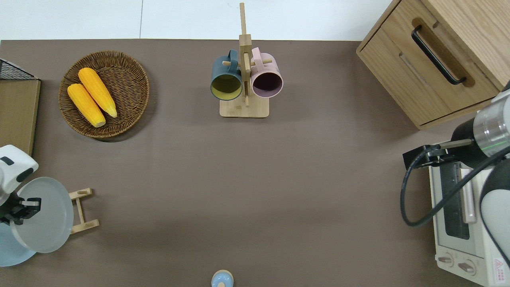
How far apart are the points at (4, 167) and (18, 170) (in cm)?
1.9
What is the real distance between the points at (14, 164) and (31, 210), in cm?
13.1
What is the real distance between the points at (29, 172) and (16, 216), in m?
0.144
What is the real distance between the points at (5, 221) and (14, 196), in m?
0.126
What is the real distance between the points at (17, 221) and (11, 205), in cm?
11.5
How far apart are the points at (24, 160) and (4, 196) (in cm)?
6.6
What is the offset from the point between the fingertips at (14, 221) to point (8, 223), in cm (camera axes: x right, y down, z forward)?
-0.2, 0.2, -1.2
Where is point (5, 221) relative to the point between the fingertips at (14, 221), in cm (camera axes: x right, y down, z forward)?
0.6, -0.9, -3.0
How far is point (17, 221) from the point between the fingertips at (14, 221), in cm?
3.3
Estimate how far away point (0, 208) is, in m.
0.488
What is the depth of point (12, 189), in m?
0.482
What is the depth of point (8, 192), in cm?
47.3
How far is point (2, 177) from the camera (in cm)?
45.2
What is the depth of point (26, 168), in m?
0.495
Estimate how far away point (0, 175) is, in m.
0.449
